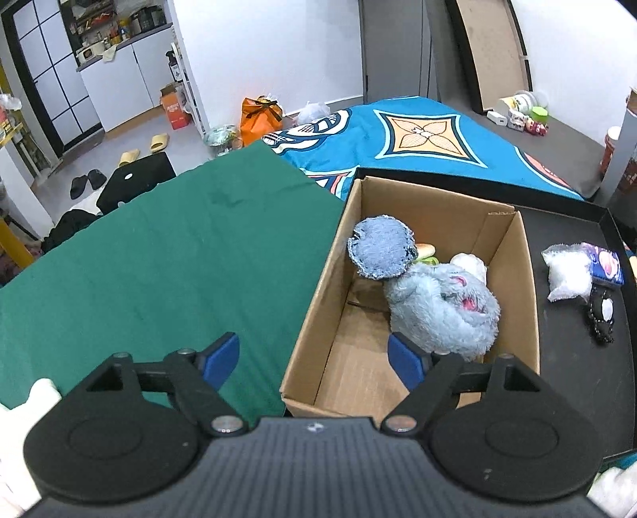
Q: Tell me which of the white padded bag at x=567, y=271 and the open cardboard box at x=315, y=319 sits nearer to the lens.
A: Closer: the open cardboard box
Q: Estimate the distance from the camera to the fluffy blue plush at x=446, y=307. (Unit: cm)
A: It's about 19.2 cm away.
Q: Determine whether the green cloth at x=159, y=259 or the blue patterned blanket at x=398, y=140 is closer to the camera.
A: The green cloth is nearer the lens.
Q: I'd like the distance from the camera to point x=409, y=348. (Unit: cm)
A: I'd estimate 11.1 cm.
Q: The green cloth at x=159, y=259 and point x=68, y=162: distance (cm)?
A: Straight line: 263.7 cm.
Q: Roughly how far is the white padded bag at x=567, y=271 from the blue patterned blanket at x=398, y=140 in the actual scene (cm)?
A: Roughly 34.2 cm in a straight line.
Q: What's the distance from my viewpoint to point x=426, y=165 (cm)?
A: It's about 41.0 cm away.
